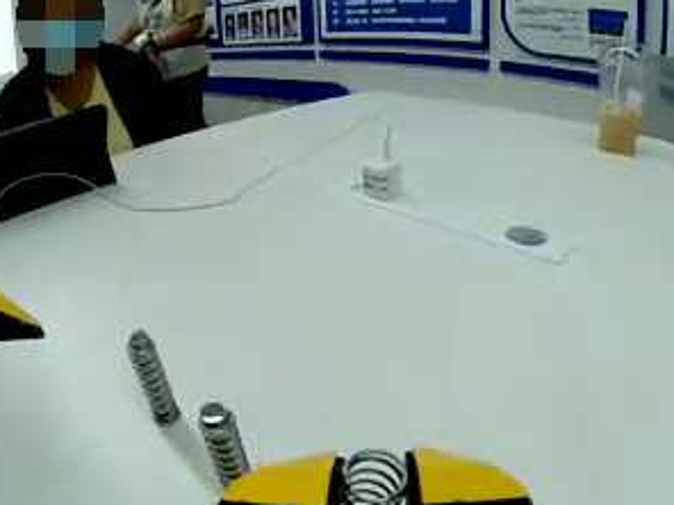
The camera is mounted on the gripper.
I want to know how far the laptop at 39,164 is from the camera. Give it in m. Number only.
0.564

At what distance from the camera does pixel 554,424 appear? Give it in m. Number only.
0.227

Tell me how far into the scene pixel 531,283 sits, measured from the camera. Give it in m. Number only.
0.354

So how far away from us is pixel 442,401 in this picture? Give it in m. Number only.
0.254

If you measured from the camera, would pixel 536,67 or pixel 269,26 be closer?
pixel 536,67

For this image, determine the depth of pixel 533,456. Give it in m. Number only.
0.210

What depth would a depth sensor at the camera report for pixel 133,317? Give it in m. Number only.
0.340

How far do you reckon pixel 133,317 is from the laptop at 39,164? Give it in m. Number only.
0.379

